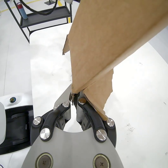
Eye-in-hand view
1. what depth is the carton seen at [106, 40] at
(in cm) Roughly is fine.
Maybe 5 centimeters.
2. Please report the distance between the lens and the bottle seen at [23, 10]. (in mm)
About 842 millimeters from the camera.
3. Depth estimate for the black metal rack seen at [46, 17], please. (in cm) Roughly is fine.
The black metal rack seen at [46, 17] sits about 95 centimeters away.
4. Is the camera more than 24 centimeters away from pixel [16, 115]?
Yes.
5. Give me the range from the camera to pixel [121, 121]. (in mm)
Maybe 248 millimeters.
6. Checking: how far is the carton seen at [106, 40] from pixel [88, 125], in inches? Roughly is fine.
Straight line: 3 inches.
